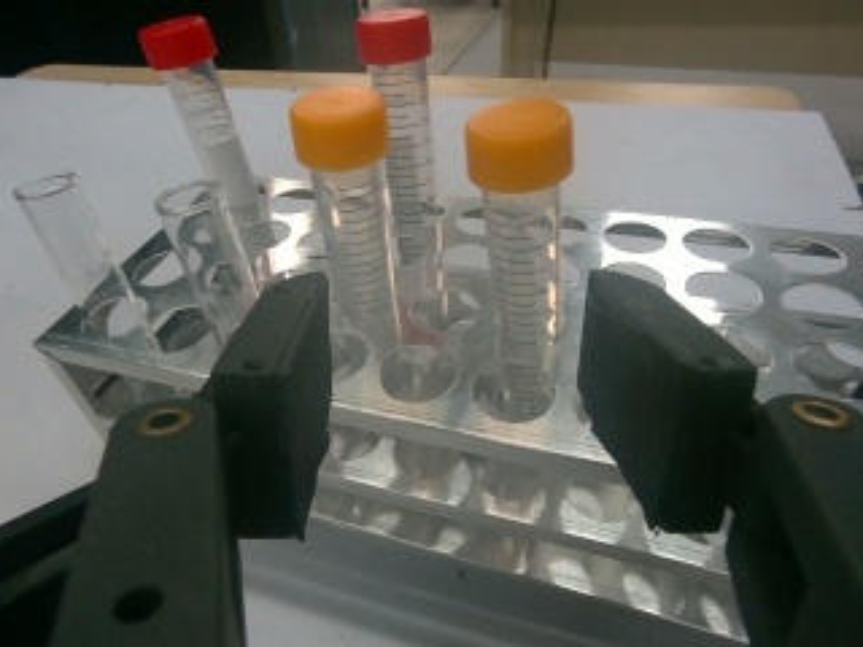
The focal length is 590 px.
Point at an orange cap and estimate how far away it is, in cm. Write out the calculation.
Pixel: (521, 130)
Edges: (467, 145), (573, 145)
Size in pixels = 573 − 467 = 106 px
True size ≈ 2.0 cm
Depth = focal length × true size ÷ size in pixels = 590 × 2.0 ÷ 106 = 11.1 cm
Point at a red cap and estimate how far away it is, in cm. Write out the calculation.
Pixel: (392, 33)
Edges: (357, 36), (430, 36)
Size in pixels = 430 − 357 = 73 px
True size ≈ 2.0 cm
Depth = focal length × true size ÷ size in pixels = 590 × 2.0 ÷ 73 = 16.2 cm
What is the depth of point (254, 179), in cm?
21.4
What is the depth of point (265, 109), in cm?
48.0
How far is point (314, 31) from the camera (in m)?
1.78
